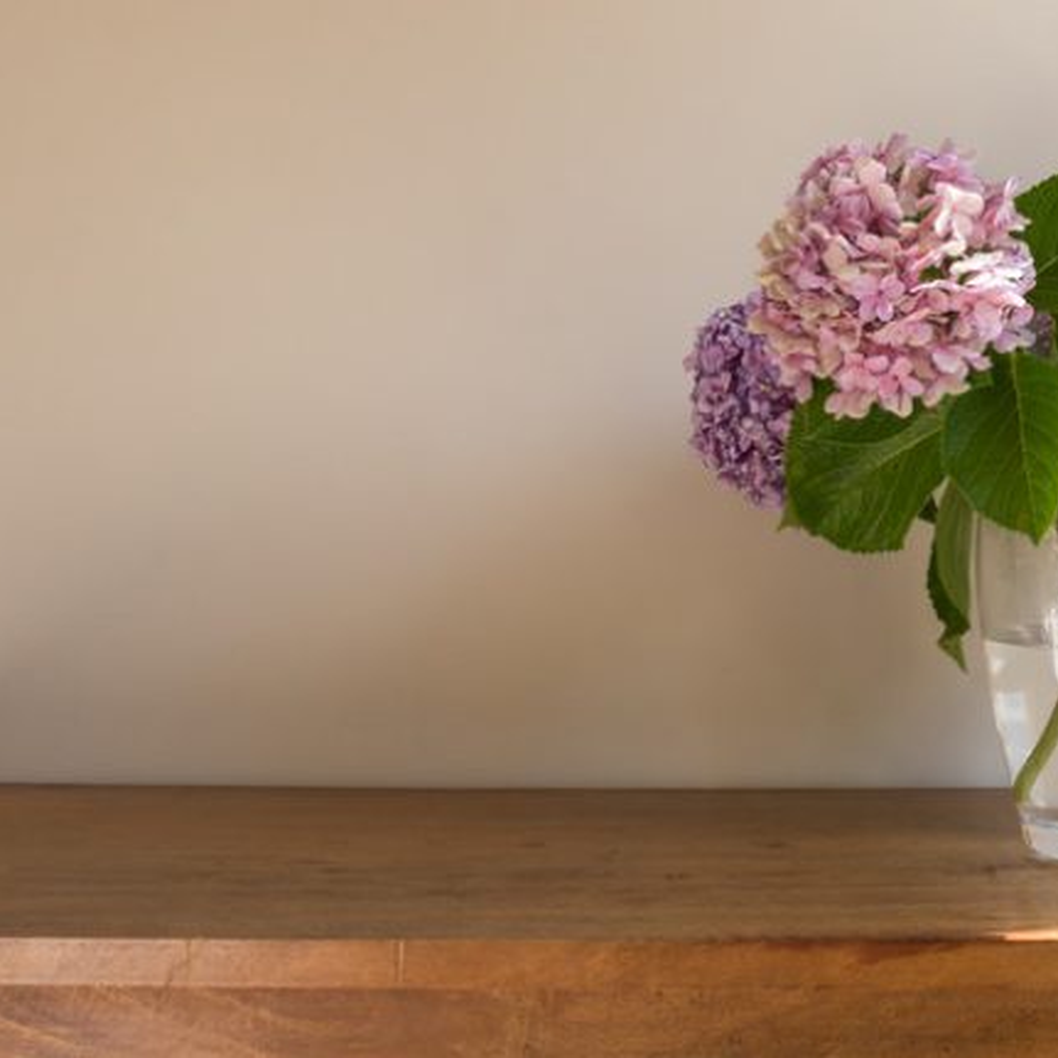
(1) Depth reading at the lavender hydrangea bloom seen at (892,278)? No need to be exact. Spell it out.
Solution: One hundred twenty-five centimetres.
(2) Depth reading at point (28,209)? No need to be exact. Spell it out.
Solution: One hundred sixty-seven centimetres.
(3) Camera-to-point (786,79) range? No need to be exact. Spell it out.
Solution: One hundred sixty-six centimetres.
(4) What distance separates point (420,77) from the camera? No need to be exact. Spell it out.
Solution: One hundred sixty-seven centimetres.
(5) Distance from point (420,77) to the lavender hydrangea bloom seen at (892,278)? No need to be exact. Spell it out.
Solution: Fifty-five centimetres.
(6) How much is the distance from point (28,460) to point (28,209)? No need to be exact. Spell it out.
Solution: Seventeen centimetres.
